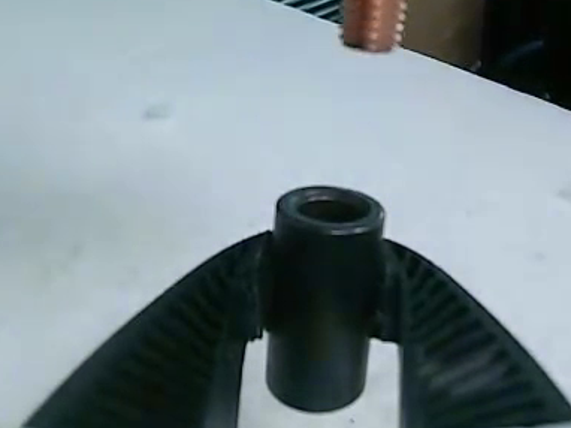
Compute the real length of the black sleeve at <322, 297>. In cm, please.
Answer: 4.1 cm
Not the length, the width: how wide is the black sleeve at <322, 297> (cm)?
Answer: 2.2 cm
